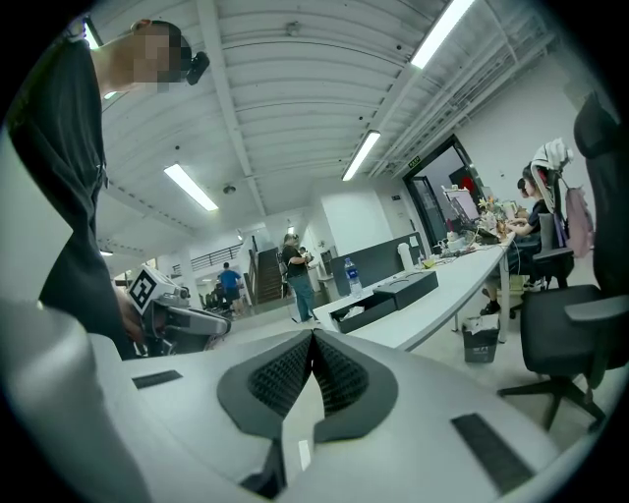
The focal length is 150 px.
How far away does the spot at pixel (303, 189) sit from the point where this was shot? Depth: 3.32 m.
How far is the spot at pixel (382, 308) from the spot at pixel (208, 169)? They're about 2.64 m apart.
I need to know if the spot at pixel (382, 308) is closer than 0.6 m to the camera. Yep.
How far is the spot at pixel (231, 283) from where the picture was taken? The camera is 3.40 m from the spot at pixel (231, 283).
